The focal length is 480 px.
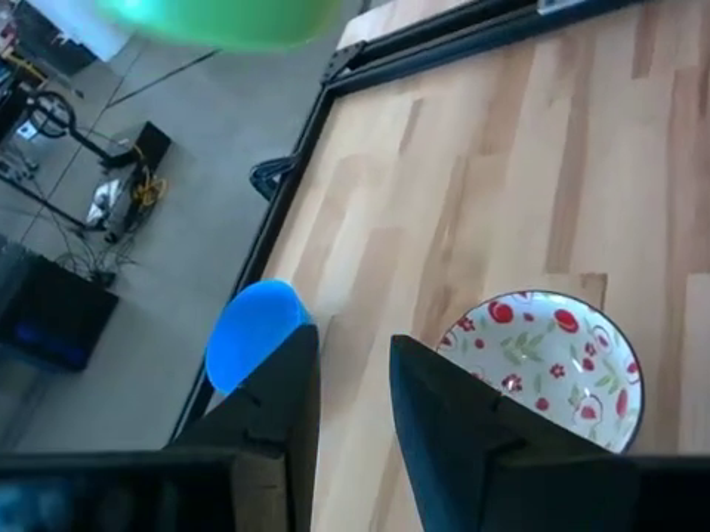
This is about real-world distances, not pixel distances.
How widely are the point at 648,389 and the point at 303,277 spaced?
1.077 feet

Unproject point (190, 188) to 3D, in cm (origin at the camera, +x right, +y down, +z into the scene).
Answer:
(-102.1, -47.9, 287.5)

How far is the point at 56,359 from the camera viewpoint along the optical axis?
239.9 centimetres

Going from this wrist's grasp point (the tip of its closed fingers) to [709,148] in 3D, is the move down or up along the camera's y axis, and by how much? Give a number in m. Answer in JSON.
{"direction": "up", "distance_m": 0.102}

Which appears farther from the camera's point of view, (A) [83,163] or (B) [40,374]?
(A) [83,163]

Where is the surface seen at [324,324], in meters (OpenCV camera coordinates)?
(-0.031, 0.058, 0.471)

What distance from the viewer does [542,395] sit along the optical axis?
0.32m

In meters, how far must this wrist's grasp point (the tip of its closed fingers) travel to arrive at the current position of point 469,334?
0.23

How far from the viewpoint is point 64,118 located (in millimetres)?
2926

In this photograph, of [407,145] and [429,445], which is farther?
[407,145]

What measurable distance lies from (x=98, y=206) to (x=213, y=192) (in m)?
1.07

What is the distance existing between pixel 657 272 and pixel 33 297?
273.4cm

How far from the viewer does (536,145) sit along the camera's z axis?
44.0 centimetres

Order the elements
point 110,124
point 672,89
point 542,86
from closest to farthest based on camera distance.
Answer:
point 672,89, point 542,86, point 110,124

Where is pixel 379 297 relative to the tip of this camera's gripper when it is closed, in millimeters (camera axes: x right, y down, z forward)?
(21, 10, 341)

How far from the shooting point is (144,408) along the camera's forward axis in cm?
203.6

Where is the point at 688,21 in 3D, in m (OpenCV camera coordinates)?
(0.272, -0.201, 0.419)

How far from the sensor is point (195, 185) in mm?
2859

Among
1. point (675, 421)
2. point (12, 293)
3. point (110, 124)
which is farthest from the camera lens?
point (110, 124)

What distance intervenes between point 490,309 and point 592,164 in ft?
0.55

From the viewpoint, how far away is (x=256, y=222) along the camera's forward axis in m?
2.28

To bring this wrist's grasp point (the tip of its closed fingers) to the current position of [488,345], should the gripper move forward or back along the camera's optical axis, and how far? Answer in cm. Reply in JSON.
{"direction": "forward", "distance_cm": 22.5}

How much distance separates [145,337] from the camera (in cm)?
231.7

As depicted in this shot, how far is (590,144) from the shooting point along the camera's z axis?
41.0 centimetres

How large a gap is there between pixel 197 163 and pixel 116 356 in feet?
4.31

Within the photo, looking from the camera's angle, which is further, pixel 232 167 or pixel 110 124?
pixel 110 124

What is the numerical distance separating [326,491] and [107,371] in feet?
7.82
